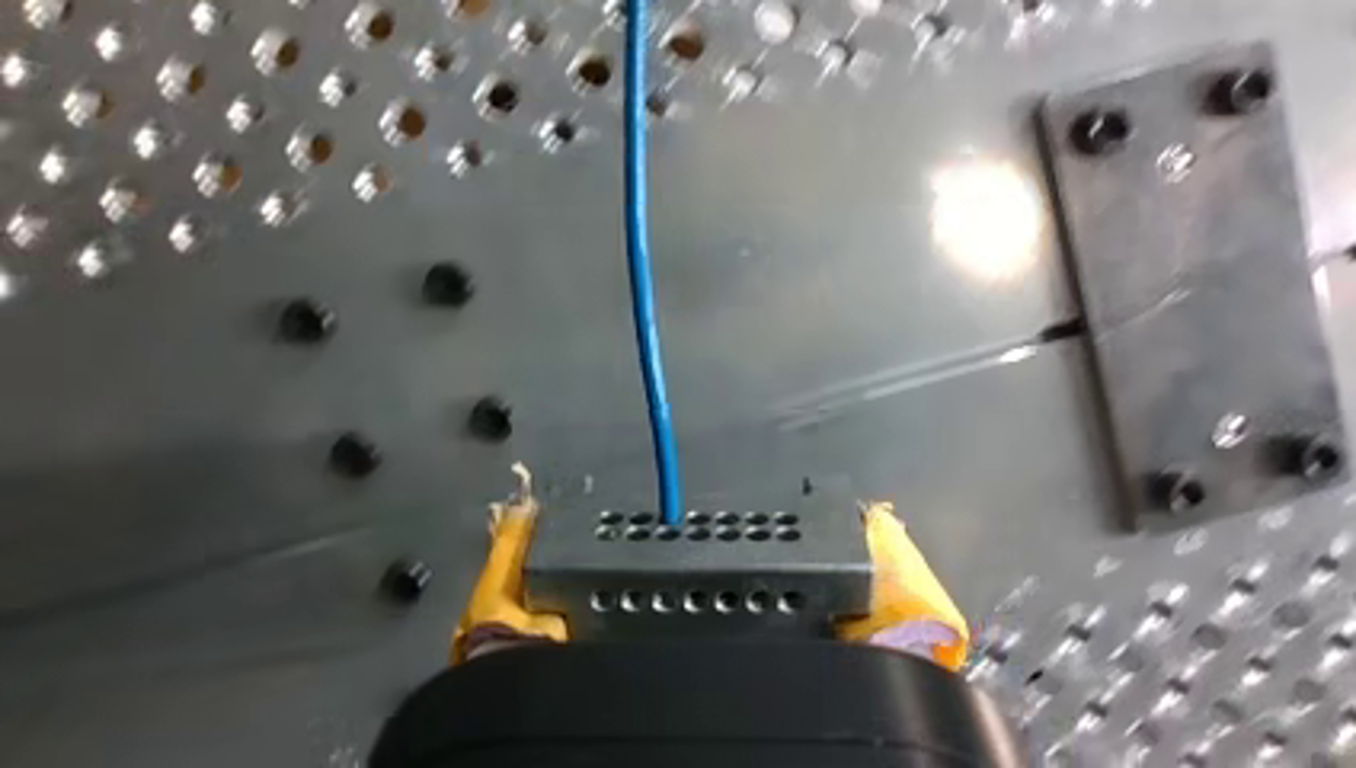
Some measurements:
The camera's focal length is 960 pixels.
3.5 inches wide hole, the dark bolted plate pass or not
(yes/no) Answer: yes
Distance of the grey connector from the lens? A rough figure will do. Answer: roughly 4 inches
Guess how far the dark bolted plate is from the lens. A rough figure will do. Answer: roughly 8 inches
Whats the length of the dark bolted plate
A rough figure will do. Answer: roughly 4 inches
